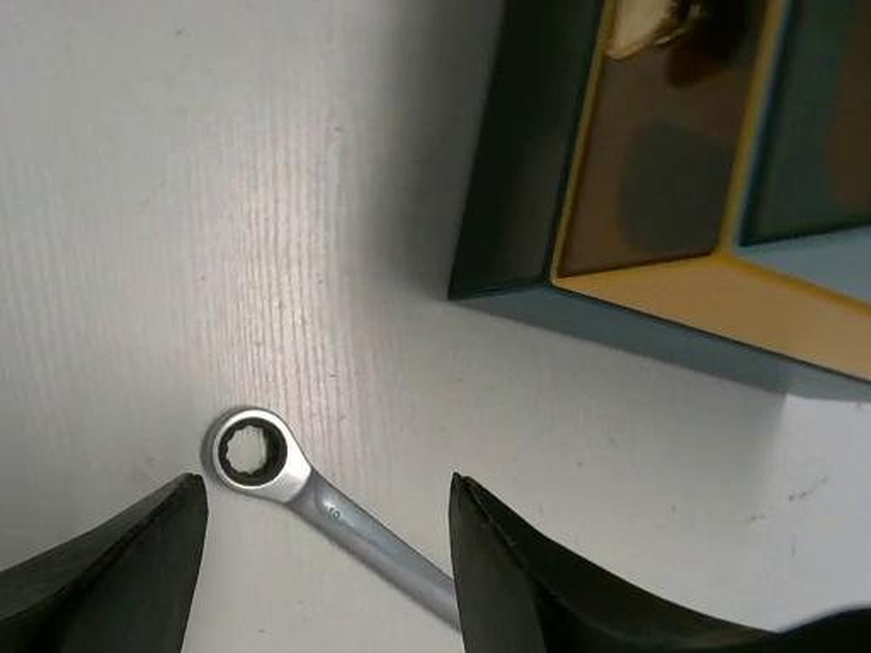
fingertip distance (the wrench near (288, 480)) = 5.4 in
